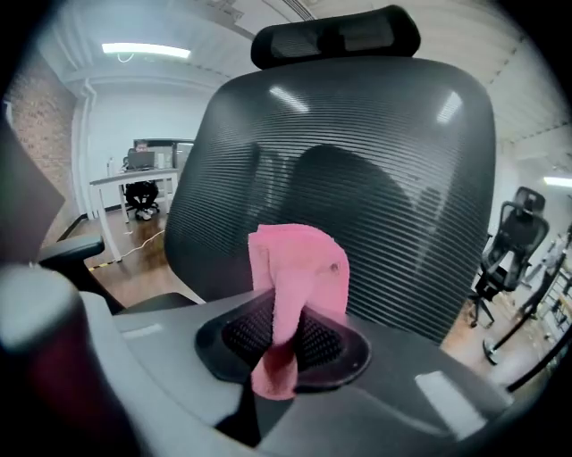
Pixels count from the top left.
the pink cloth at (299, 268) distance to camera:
9.3 cm
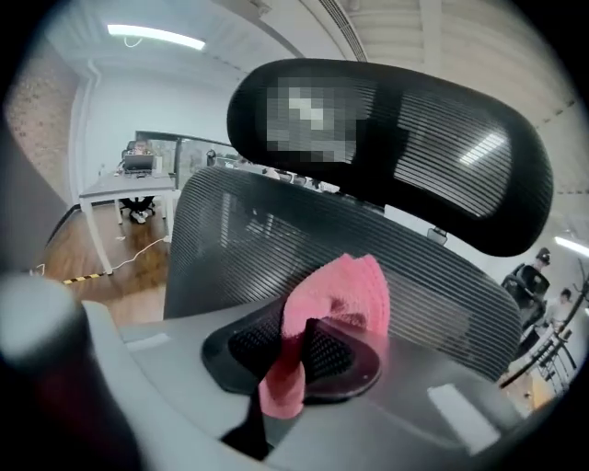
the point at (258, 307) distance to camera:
8.1 cm
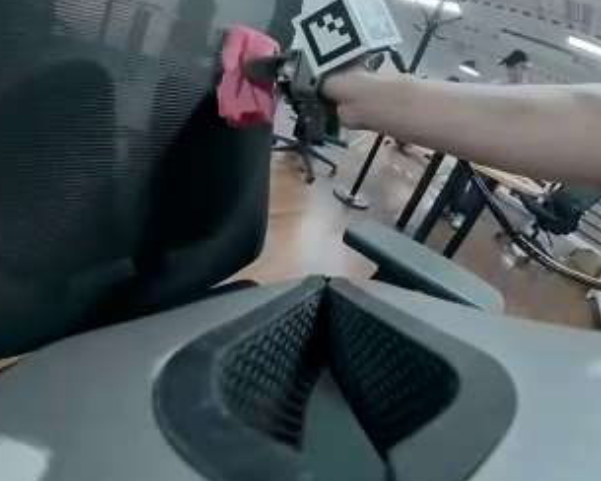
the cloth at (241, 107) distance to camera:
33.6 cm
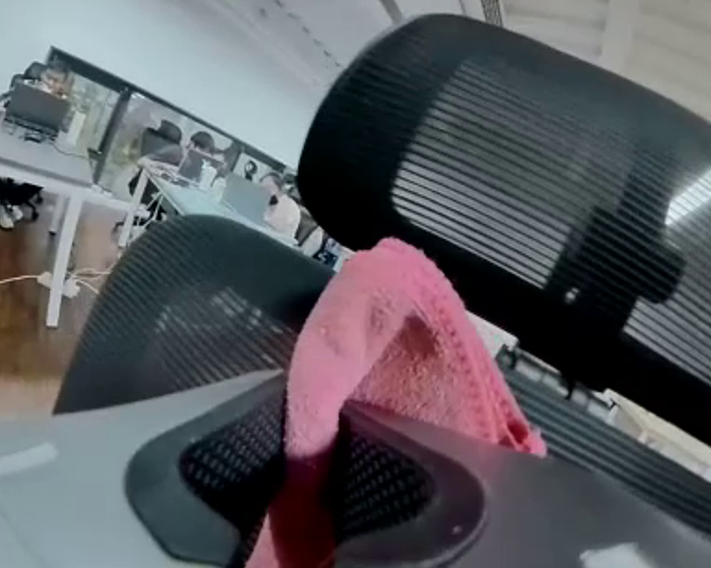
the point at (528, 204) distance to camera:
10.4 cm
